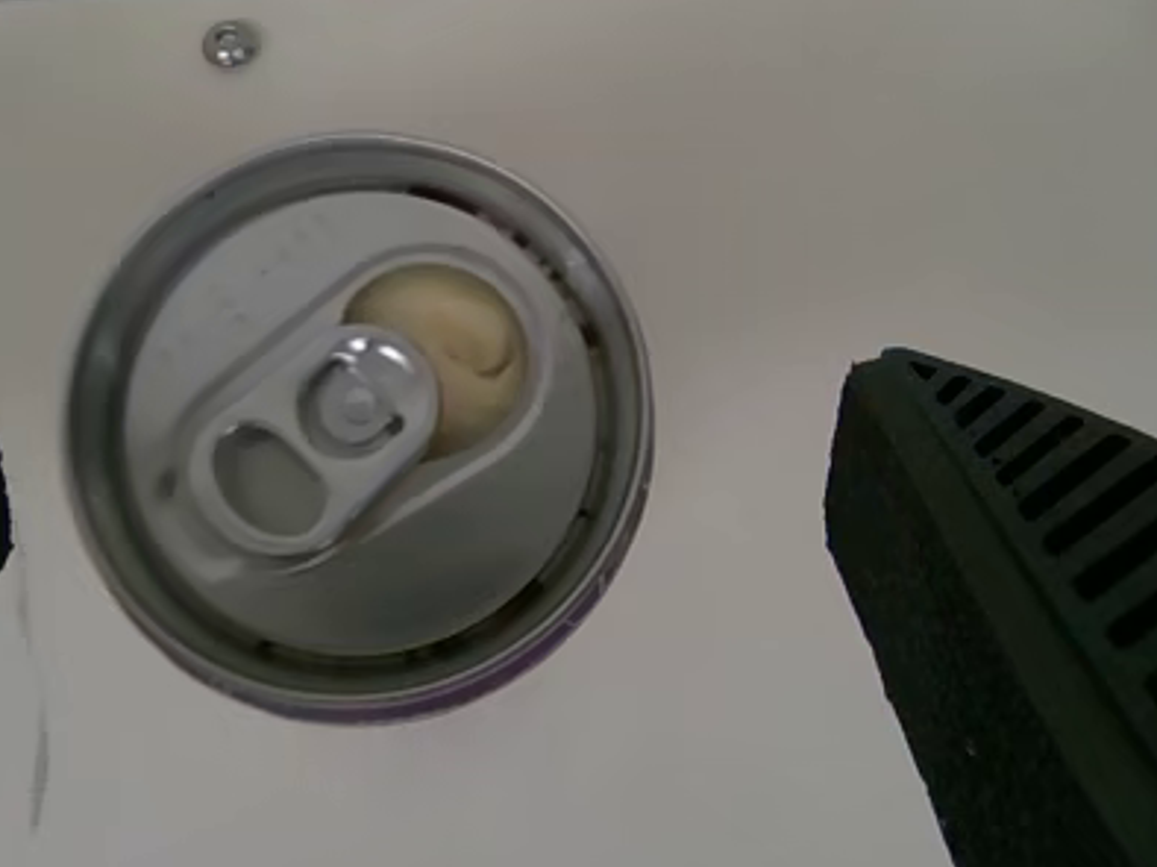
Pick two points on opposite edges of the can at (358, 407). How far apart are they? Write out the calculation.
Actual size ≈ 5.5 cm
Edge pixels: (358, 136), (358, 721)
Apparent size = 721 - 136 = 585 px
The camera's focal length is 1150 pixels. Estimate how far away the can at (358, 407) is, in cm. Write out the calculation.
Distance from the camera = focal length × actual size / apparent size = 1150 × 5.5 / 585 = 10.8 cm
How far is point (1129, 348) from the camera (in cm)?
26.9
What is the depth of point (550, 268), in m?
0.112
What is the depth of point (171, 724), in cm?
23.6
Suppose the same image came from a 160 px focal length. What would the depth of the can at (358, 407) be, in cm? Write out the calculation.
Distance from the camera = focal length × actual size / apparent size = 160 × 5.5 / 585 = 1.5 cm
